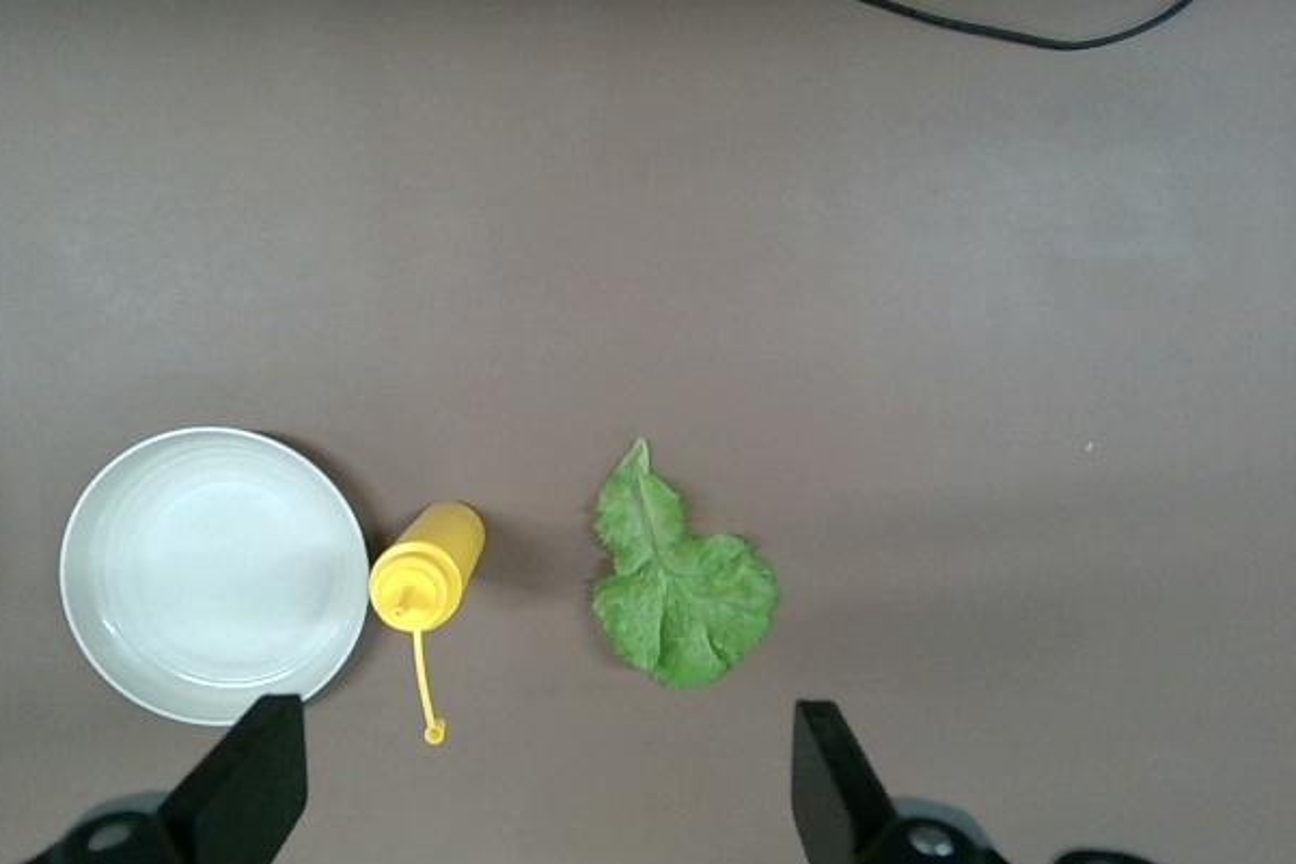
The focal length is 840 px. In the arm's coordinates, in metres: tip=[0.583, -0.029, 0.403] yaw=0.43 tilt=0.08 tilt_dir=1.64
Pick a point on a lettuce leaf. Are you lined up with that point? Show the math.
Lettuce leaf: at (676, 593)
Spot straight below the gripper: (573, 480)
Offset right in the picture ≈ 0.068 m
Offset up in the picture ≈ -0.077 m
Picture right, in the arm's axes = (cos(yaw), sin(yaw)) = (cos(0.43), sin(0.43)) = (0.909, 0.417)
Picture up, in the arm's axes = (-sin(yaw), cos(yaw)) = (-0.417, 0.909)
Move = offset right × picture right + offset up × picture up = 0.068 × (0.909, 0.417) + (-0.077) × (-0.417, 0.909) = (0.094, -0.042) m
Goal = tip + move = (0.583, -0.029) + (0.094, -0.042) = (0.677, -0.071) m
Distance to move = √(0.094² + (-0.042)²) = 0.103 m
Lined up (within 0.02 m)? 0.103 ≥ 0.02, so no
